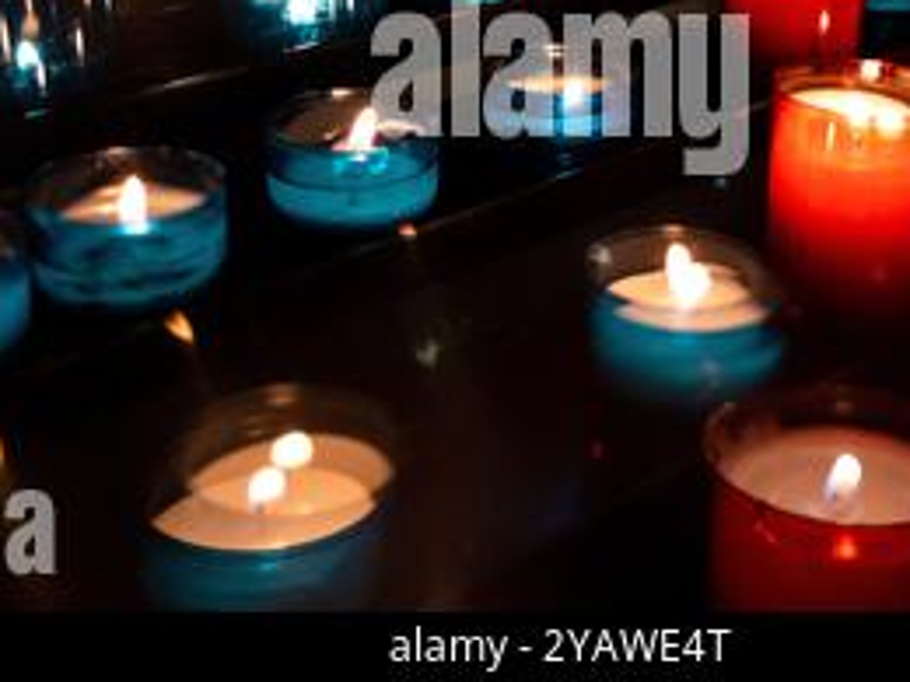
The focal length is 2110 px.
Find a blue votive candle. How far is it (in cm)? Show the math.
Position in the image: (274, 505)
Endpoints: (152, 589), (390, 424)
Size in the image = √((390 − 152)² + (589 − 424)²) = 290 px
Real size ≈ 5.9 cm
Distance from the camera = focal length × real size / size in the image = 2110 × 5.9 / 290 = 42.9 cm
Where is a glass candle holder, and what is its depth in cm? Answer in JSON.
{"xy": [841, 505], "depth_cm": 44.0}
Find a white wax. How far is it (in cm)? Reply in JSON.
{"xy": [880, 477], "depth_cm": 45.2}
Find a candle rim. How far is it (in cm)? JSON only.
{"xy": [859, 417], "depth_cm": 45.6}
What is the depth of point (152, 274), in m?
0.429
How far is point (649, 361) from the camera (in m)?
0.447
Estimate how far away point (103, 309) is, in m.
0.428
